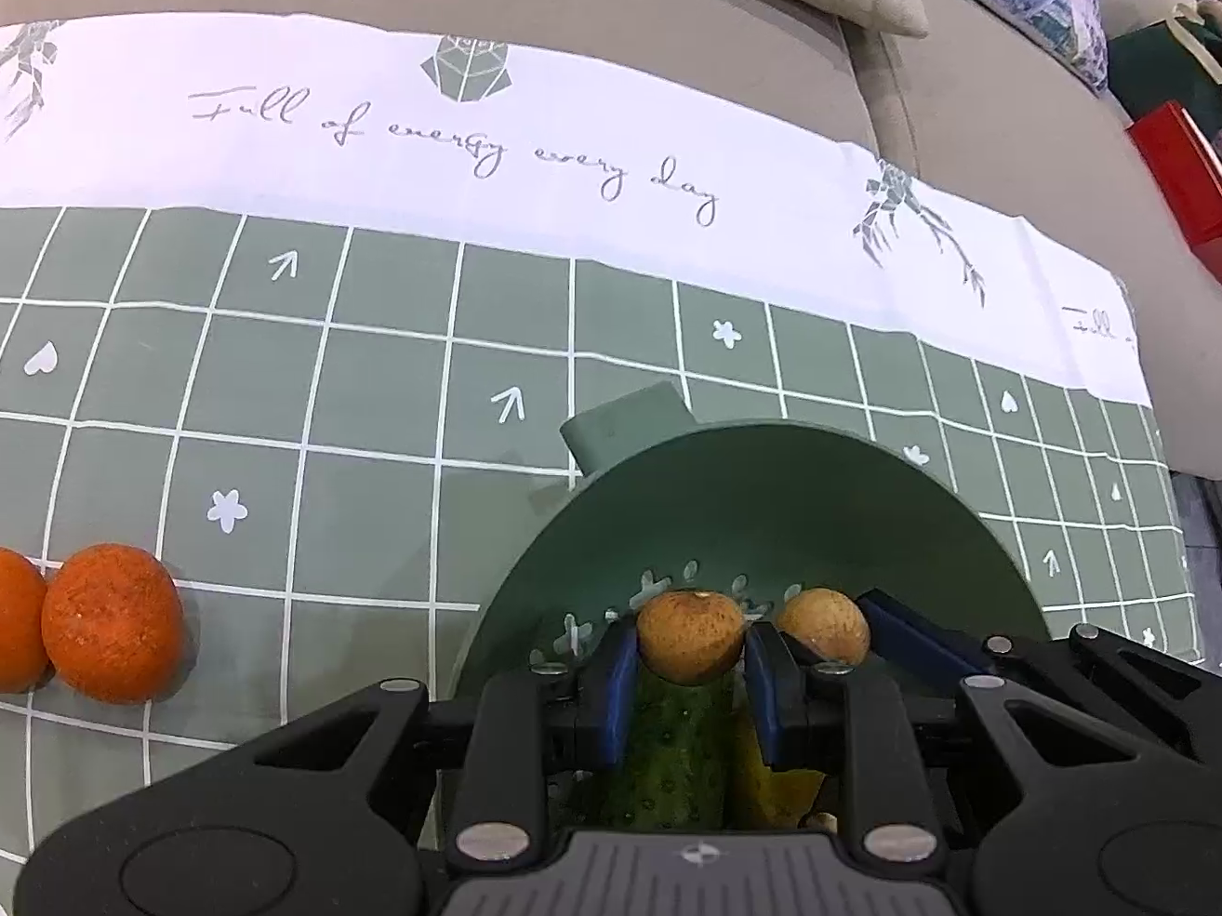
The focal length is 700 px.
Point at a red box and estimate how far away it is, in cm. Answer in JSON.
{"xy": [1199, 192], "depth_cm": 67.3}
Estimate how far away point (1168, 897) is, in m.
0.04
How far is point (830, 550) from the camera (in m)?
0.23
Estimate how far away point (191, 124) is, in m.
0.22
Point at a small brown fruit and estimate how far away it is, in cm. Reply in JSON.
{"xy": [687, 632], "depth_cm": 14.8}
